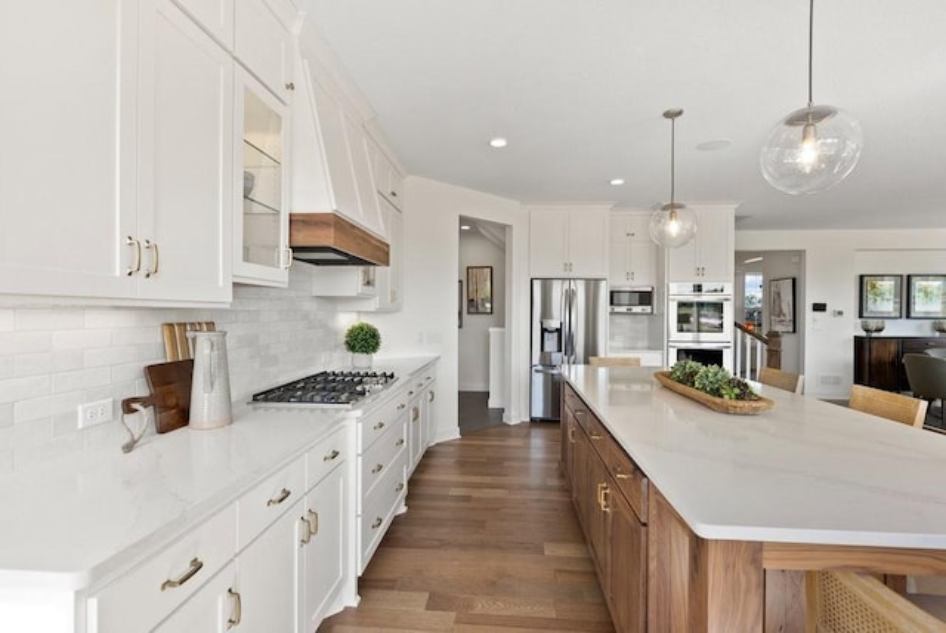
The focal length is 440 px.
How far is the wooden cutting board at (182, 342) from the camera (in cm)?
172.5
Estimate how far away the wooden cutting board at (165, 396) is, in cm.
162.3
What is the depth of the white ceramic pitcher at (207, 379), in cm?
163.9
